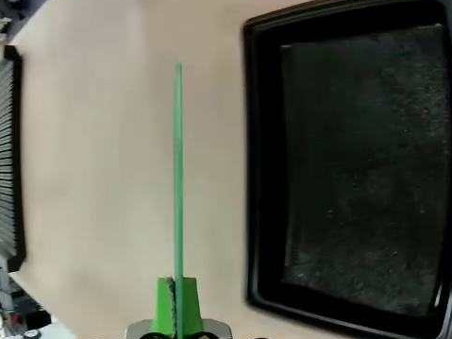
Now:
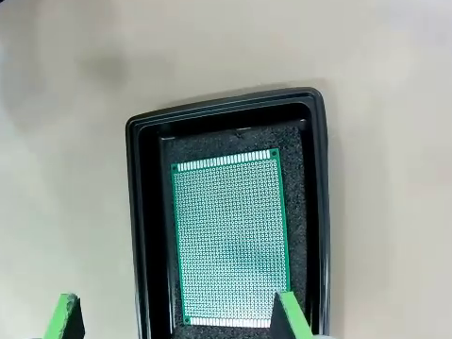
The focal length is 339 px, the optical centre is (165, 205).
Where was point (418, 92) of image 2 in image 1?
out of view
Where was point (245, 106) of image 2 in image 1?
[373, 2]
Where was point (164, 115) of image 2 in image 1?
[282, 16]
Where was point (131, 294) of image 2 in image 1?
[244, 225]
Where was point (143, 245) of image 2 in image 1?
[259, 164]
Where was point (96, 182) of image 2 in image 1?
[214, 100]
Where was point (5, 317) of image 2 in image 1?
[113, 248]
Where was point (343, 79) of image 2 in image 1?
out of view
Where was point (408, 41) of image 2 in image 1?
out of view
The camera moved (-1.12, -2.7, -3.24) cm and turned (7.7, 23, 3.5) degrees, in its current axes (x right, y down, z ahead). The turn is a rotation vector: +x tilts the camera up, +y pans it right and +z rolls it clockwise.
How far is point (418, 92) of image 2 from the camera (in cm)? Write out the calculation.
In image 1: out of view, so can't triangulate
Depth by eye ~ 17.6 cm
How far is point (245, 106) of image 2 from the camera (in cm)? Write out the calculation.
In image 1: (373, 2)
Lens distortion: too large to triangulate
Depth by eye ~ 20.9 cm
